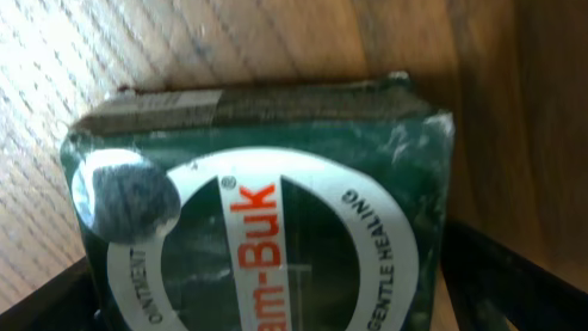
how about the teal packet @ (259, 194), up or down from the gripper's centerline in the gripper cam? up
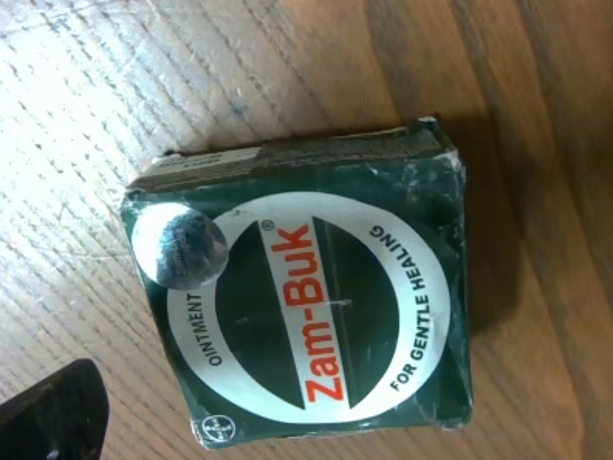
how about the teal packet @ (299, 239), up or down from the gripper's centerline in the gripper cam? up
